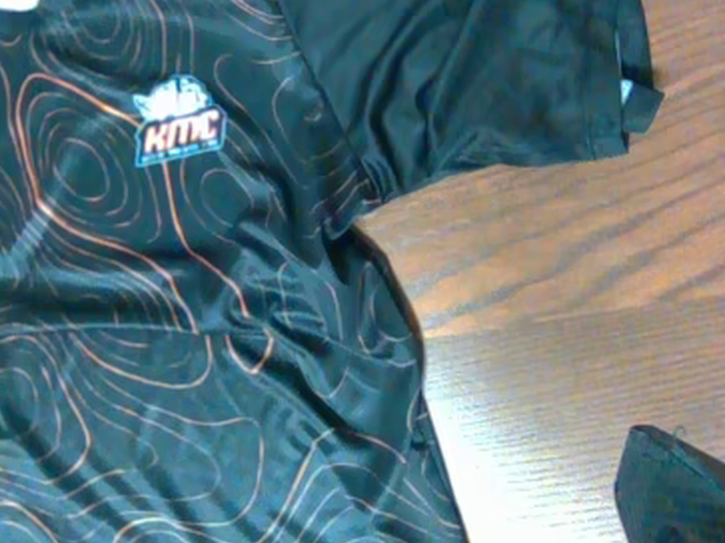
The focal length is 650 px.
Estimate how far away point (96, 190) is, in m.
0.460
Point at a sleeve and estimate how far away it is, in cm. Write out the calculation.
Location: (480, 56)
Endpoints: (312, 68), (639, 5)
Span in pixels = √((639 − 312)² + (68 − 5)²) = 333 px
Actual span ≈ 18.8 cm
Depth = focal length × actual span / span in pixels = 650 × 18.8 / 333 = 36.7 cm
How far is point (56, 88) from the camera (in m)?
0.470
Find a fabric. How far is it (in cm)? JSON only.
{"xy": [88, 274], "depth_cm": 46.3}
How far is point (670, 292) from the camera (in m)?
0.352
